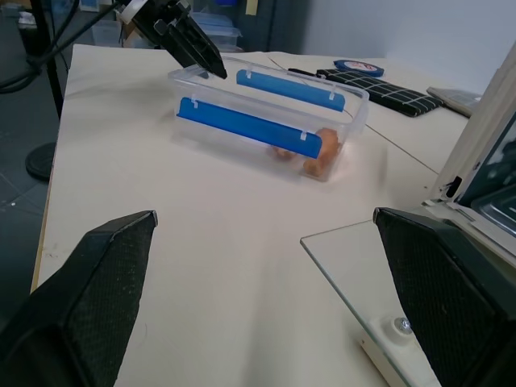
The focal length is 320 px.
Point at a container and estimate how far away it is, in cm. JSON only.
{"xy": [284, 121], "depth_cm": 30.4}
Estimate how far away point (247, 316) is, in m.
0.190
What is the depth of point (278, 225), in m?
0.263
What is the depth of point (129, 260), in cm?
8.0
